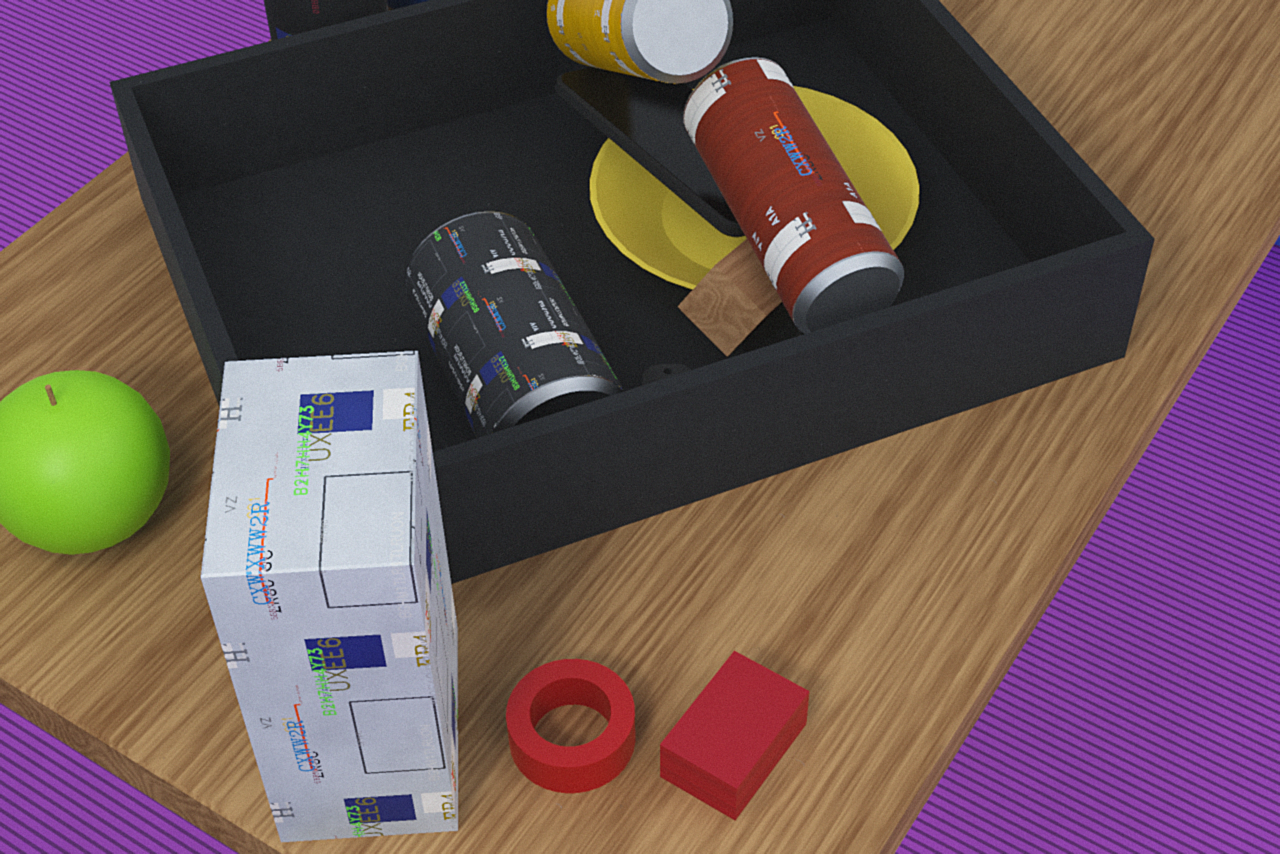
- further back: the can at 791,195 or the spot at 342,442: The can at 791,195
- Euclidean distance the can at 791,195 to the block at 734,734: 24.3 centimetres
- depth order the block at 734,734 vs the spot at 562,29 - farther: The spot at 562,29
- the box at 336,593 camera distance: 61.1 centimetres
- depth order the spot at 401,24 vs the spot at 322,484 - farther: The spot at 401,24
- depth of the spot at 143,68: 256.0 centimetres
